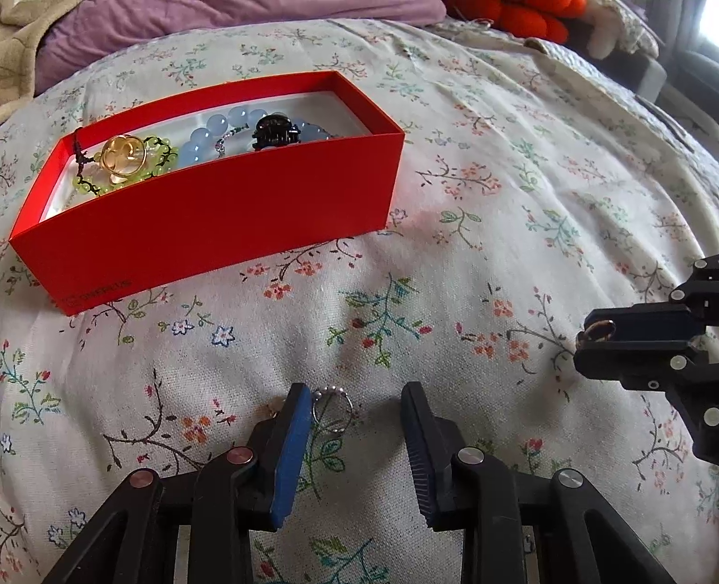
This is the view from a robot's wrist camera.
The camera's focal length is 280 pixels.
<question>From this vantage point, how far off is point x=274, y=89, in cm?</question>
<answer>16.9 cm</answer>
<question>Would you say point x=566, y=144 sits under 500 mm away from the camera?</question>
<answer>Yes</answer>
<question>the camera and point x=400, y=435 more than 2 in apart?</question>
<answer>Yes</answer>
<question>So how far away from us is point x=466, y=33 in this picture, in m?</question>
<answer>0.448 m</answer>
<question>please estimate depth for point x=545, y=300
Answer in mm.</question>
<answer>146 mm</answer>
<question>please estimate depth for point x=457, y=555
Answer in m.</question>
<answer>0.085 m</answer>
